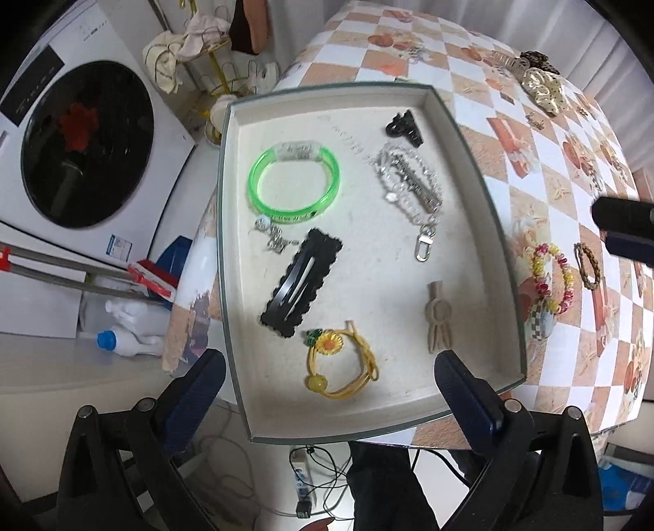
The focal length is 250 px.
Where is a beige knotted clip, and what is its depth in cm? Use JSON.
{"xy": [437, 319], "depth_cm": 18.1}
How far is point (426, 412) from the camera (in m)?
0.151
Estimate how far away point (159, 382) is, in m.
0.573
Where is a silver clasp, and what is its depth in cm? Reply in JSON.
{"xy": [413, 192], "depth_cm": 19.9}
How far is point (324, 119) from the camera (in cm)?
21.6
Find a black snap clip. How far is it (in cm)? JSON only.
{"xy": [301, 282], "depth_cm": 18.4}
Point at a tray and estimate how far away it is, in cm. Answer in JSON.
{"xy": [482, 196], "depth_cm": 17.2}
